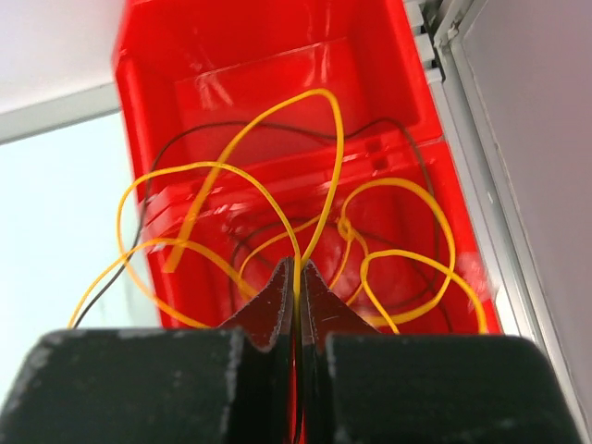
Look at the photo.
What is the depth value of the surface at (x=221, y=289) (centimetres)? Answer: It's 24.6 centimetres away.
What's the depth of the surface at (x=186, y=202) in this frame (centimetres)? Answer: Looks like 18.2 centimetres.
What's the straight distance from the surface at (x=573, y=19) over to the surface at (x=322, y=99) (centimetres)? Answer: Approximately 14.9 centimetres.
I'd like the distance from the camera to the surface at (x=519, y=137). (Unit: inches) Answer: Roughly 10.1 inches from the viewpoint.
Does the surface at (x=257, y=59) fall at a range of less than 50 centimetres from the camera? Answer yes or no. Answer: yes
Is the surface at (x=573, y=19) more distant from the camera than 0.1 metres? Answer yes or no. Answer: yes
